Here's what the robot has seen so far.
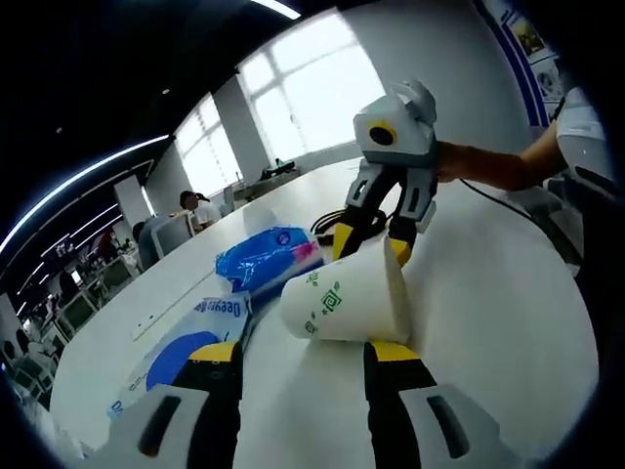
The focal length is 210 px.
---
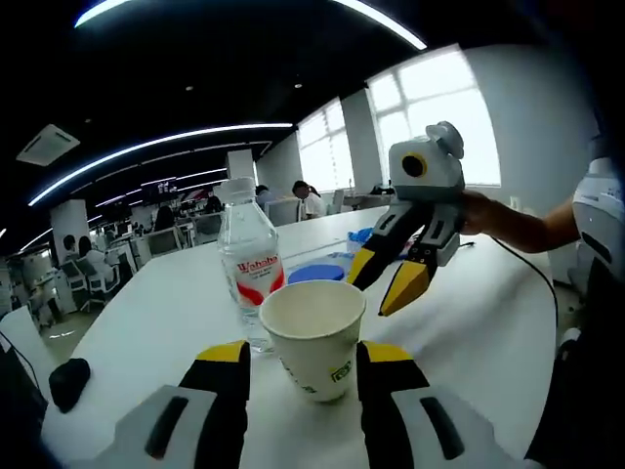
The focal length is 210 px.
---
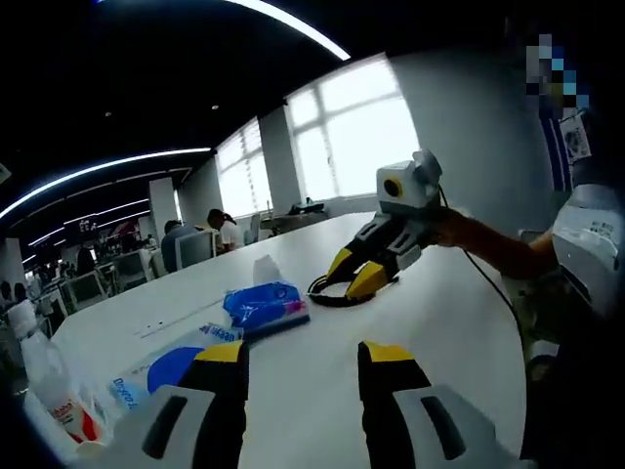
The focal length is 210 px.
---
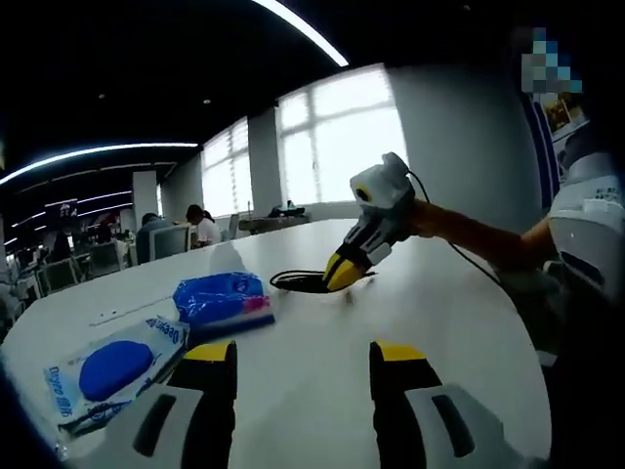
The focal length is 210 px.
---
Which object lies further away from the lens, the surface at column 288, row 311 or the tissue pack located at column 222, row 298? The surface at column 288, row 311.
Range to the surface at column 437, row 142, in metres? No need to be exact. ~1.7 m.
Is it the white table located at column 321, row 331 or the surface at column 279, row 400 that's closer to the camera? The surface at column 279, row 400.
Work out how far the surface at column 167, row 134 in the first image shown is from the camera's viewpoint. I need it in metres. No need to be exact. ~3.3 m.
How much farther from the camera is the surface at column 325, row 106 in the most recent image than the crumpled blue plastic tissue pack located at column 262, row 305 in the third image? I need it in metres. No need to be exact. 2.1 m.
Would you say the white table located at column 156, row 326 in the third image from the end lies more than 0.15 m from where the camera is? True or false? True.
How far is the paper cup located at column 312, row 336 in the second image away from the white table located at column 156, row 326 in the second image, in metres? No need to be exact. ~0.3 m.
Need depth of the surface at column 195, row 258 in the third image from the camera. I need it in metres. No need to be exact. ~1.6 m.
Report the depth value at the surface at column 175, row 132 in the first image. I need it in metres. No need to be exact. ~3.4 m.
